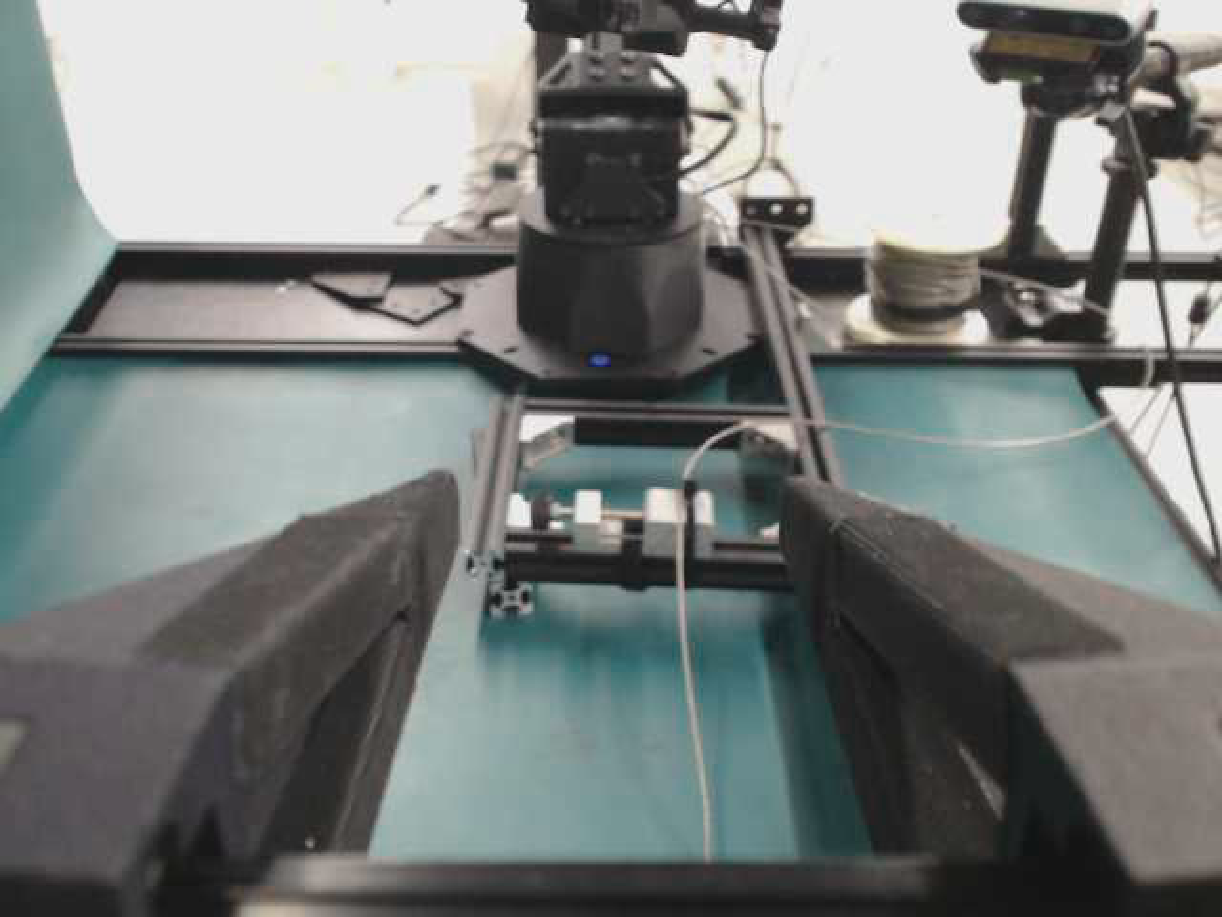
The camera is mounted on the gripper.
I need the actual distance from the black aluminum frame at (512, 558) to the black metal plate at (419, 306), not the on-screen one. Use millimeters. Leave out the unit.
335
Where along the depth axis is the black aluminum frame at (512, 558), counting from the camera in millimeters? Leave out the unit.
570
